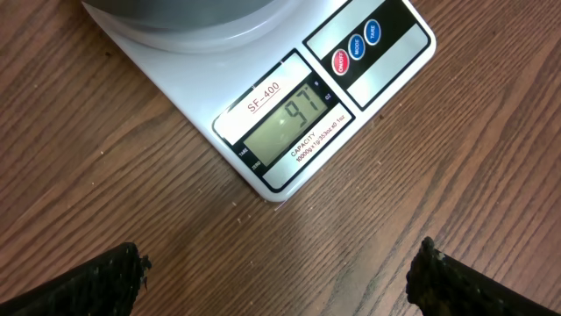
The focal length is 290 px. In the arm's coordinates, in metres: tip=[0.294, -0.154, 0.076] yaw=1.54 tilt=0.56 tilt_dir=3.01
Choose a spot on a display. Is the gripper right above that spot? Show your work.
Display: pixel (296, 113)
Spot straight below the gripper: (271, 225)
Gap right in the picture ≈ 0.013 m
Gap up in the picture ≈ 0.067 m
Picture right, in the arm's axes = (cos(yaw), sin(yaw)) = (cos(1.54), sin(1.54)) = (0.031, 1.000)
Picture up, in the arm's axes = (-sin(yaw), cos(yaw)) = (-1.000, 0.031)
Move = gap right * picture right + gap up * picture up = 0.013 * (0.031, 1.000) + 0.067 * (-1.000, 0.031) = (-0.067, 0.015) m
Goal = tip + move = (0.294, -0.154) + (-0.067, 0.015) = (0.227, -0.139) m
Length of the move = sqrt((-0.067)^2 + 0.015^2) = 0.069 m
Lined up (within 0.02 m)? 0.069 >= 0.02, so no
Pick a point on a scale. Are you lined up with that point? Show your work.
Scale: pixel (277, 78)
Spot straight below the gripper: (271, 225)
Gap right in the picture ≈ 0.001 m
Gap up in the picture ≈ 0.087 m
Picture right, in the arm's axes = (cos(yaw), sin(yaw)) = (cos(1.54), sin(1.54)) = (0.031, 1.000)
Picture up, in the arm's axes = (-sin(yaw), cos(yaw)) = (-1.000, 0.031)
Move = gap right * picture right + gap up * picture up = 0.001 * (0.031, 1.000) + 0.087 * (-1.000, 0.031) = (-0.087, 0.004) m
Goal = tip + move = (0.294, -0.154) + (-0.087, 0.004) = (0.207, -0.150) m
Length of the move = sqrt((-0.087)^2 + 0.004^2) = 0.087 m
Lined up (within 0.02 m)? 0.087 >= 0.02, so no
